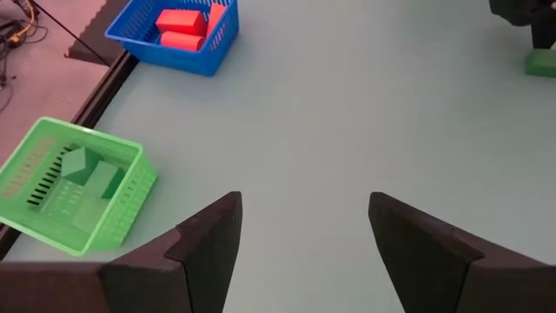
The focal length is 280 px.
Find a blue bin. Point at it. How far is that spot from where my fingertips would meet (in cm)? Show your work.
Where the fingertips would meet: at (306, 208), depth: about 11.0 cm
Blue bin: at (134, 30), depth: about 39.4 cm
Forward = object depth - fingertip depth = 39.4 - 11.0 = 28.4 cm
Right of the fingertips: about -21.7 cm
Down from the fingertips: about -20.0 cm
Total distance = sqrt(forward^2 + right^2 + down^2) = sqrt(28.4^2 + (-21.7)^2 + (-20.0)^2) = 41.0 cm
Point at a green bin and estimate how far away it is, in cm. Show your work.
Location: (80, 222)
Opposite edges: (10, 156), (137, 213)
Apparent span = sqrt((137 - 10)^2 + (213 - 156)^2) = 139 px
Real span: about 15.5 cm
Depth = focal length * real span / apparent span = 280 * 15.5 / 139 = 31.2 cm
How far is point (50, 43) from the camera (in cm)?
193.2
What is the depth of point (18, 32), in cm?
201.6
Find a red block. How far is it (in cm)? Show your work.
Location: (180, 21)
Opposite edges: (158, 19), (206, 24)
Apparent span = sqrt((206 - 158)^2 + (24 - 19)^2) = 48 px
Real span: about 6.8 cm
Depth = focal length * real span / apparent span = 280 * 6.8 / 48 = 39.7 cm
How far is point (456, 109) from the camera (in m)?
0.303
